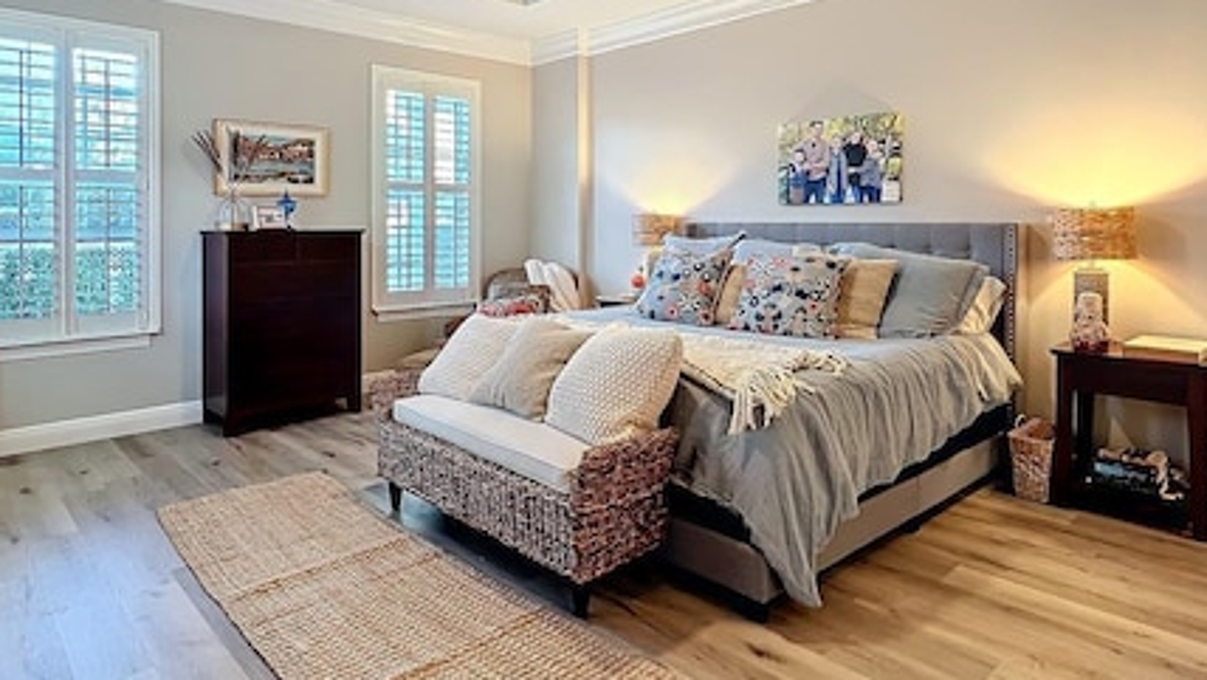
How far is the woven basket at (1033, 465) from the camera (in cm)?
350.0
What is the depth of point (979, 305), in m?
3.68
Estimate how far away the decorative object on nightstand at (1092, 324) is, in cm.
334.8
